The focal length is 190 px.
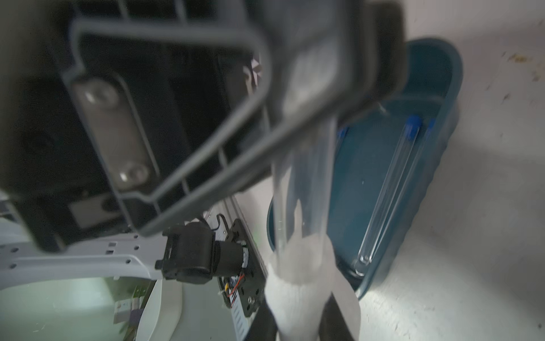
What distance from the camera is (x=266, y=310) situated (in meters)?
0.068

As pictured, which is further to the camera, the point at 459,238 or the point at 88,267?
the point at 88,267

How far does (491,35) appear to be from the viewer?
18.5 centimetres

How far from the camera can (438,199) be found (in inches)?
6.99

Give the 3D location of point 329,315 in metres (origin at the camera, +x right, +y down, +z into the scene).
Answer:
(0.015, 0.043, 0.064)

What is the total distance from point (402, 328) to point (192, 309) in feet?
1.679

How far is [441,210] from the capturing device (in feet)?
0.568

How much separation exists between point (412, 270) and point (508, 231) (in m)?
0.074

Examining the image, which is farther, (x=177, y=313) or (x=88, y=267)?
(x=177, y=313)

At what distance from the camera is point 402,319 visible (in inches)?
6.78

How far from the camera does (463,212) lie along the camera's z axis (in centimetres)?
16.3

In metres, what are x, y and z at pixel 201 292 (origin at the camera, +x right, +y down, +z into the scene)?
(-0.214, 0.273, 0.484)

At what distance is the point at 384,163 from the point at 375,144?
0.091ft

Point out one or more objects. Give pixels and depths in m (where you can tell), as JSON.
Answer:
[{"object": "white tissue", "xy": [297, 280]}, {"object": "tray", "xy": [436, 77], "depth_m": 0.187}]

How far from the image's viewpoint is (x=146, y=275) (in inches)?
10.83

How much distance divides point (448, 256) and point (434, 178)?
0.218 feet

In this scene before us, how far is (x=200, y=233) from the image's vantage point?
320mm

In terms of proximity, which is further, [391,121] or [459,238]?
[391,121]
